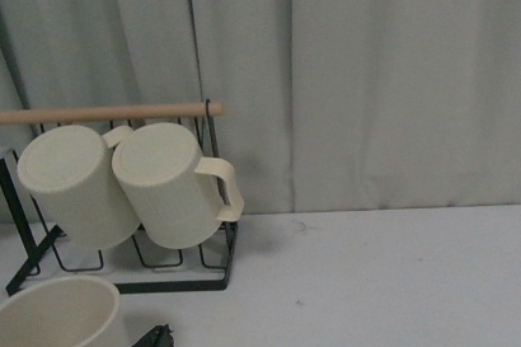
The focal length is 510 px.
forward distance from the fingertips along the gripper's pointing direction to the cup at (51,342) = 0.22 meters
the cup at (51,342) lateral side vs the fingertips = left
